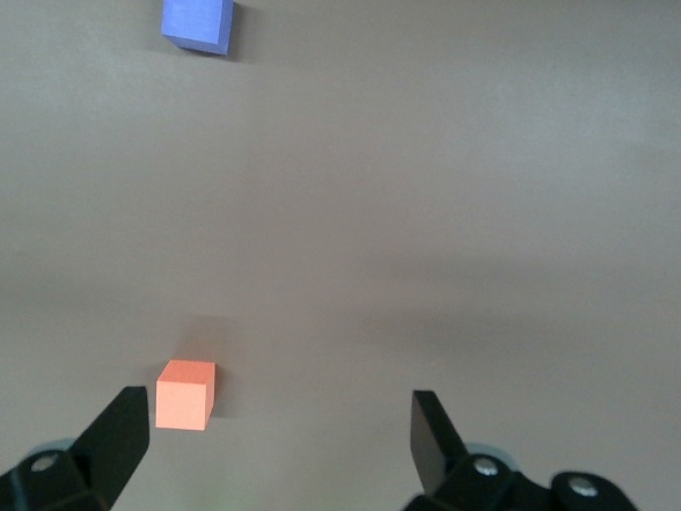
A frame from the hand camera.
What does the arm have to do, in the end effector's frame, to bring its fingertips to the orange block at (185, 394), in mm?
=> 141 mm to the left, then 178 mm down, then 364 mm forward.
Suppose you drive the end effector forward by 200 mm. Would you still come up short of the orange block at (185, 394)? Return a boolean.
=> True
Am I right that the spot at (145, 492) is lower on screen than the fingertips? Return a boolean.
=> True.
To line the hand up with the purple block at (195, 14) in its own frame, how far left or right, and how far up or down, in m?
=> 0.108 m to the left, then 0.251 m up.
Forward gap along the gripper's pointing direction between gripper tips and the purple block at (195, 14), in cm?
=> 32.7 cm.
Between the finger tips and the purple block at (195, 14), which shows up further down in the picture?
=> The finger tips.
